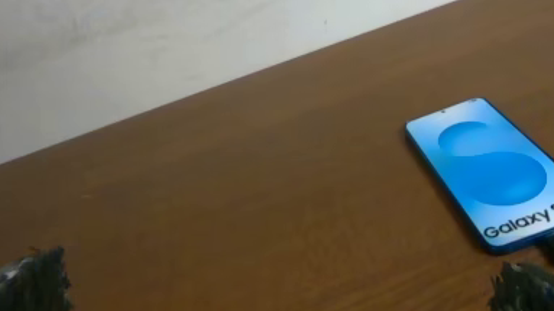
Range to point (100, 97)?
24.3in
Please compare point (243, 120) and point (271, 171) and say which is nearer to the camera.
point (271, 171)
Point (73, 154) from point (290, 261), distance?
15.0in
